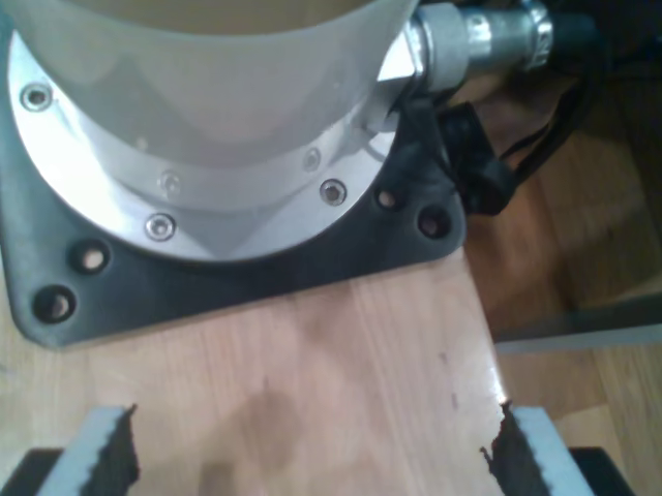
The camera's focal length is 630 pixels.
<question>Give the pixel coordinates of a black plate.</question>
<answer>(240, 281)</answer>
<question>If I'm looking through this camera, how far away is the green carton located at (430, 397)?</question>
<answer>not found</answer>
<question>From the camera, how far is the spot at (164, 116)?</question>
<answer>10.0 cm</answer>
